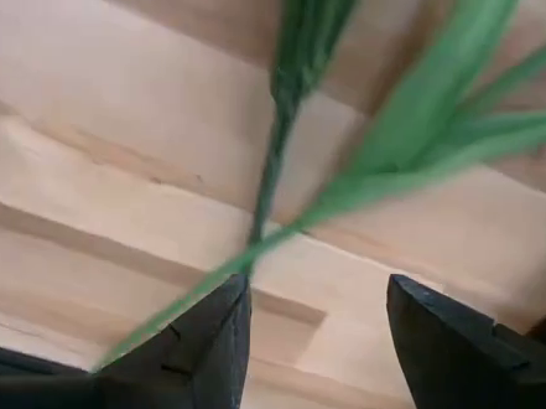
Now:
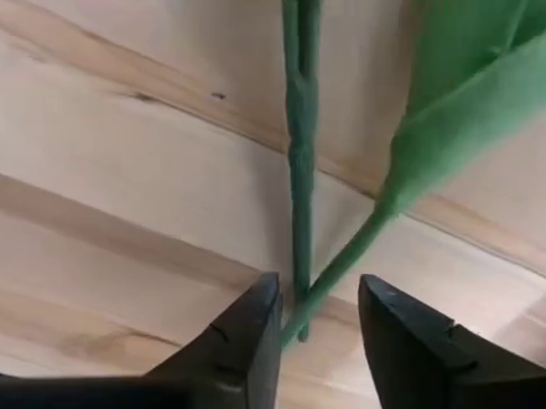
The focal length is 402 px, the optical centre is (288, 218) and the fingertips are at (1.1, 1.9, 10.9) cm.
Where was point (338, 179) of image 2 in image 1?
[276, 222]
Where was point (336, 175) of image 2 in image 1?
[273, 219]
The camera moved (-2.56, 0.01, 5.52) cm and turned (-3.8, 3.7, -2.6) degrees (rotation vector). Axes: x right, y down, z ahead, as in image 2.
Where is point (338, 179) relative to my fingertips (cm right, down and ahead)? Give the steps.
Same point in image 1: (276, 222)
Lens distortion: small
Without the rotation = (276, 222) rotated by (3.8, -3.7, 2.6) degrees = (250, 194)
Disparity in x = 250 - 338 = -88 px
Pixels from centre = 250 - 288 = -38 px
Depth = (focal length * move right - pixels from centre * move ahead) / disparity = (402 * (-2.56) - (-38) * 5.52) / (-88) = (-1029.12 - (-209.76)) / (-88) = -819.36 / (-88) = 9.3 cm
Right of the camera = (x - centre x) * depth / focal length = (338 - 288) * 9.3 / 402 = 1.2 cm
Down from the camera = (y - centre y) * depth / focal length = (179 - 218) * 9.3 / 402 = -0.9 cm
From the fingertips = (right, down, depth) - fingertips = (1.2, -0.9, 9.3) - (1.1, 1.9, 10.9) = (0.1, -2.8, -1.6) cm
Between the fingers? no
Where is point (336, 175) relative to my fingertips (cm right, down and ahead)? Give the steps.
Same point in image 1: (273, 219)
Lens distortion: small
Without the rotation = (273, 219) rotated by (3.8, -3.7, 2.6) degrees = (247, 191)
Disparity in x = 247 - 336 = -89 px
Pixels from centre = 247 - 288 = -41 px
Depth = (focal length * move right - pixels from centre * move ahead) / disparity = (402 * (-2.56) - (-41) * 5.52) / (-89) = (-1029.12 - (-226.32)) / (-89) = -802.8 / (-89) = 9.0 cm
Right of the camera = (x - centre x) * depth / focal length = (336 - 288) * 9.0 / 402 = 1.1 cm
Down from the camera = (y - centre y) * depth / focal length = (175 - 218) * 9.0 / 402 = -1.0 cm
From the fingertips = (right, down, depth) - fingertips = (1.1, -1.0, 9.0) - (1.1, 1.9, 10.9) = (0.0, -2.9, -1.9) cm
Between the fingers? no
